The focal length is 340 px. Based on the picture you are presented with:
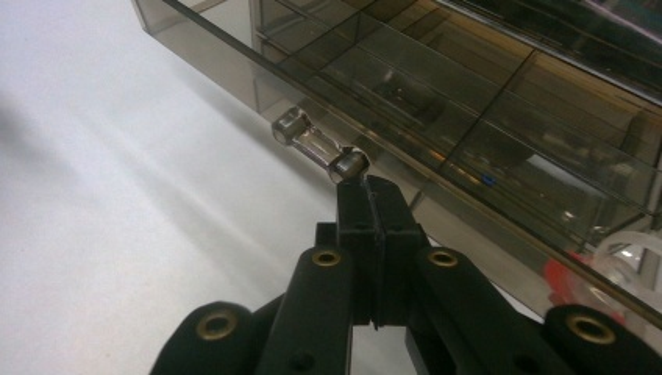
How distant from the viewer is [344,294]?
0.199 ft

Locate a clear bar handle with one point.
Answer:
(313, 144)

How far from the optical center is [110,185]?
188mm

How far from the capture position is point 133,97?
225 mm

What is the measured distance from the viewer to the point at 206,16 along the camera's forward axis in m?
0.175

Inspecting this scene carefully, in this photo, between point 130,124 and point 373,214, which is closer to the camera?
point 373,214

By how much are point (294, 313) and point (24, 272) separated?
17.2cm

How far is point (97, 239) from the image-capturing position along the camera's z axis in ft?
0.559

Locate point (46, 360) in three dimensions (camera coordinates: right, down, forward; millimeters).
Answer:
(-118, 72, 140)

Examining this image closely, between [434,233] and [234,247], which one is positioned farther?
[234,247]

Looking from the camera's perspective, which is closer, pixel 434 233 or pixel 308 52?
pixel 434 233

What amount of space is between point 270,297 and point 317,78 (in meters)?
0.136

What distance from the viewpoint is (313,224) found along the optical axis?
0.619 ft

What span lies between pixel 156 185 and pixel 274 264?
0.082 meters

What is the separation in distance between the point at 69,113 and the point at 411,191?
0.747 ft

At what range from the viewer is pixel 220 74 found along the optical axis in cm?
13.6

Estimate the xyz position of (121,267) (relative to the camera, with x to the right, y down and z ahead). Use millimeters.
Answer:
(-102, 39, 164)

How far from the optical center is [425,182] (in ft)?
0.276
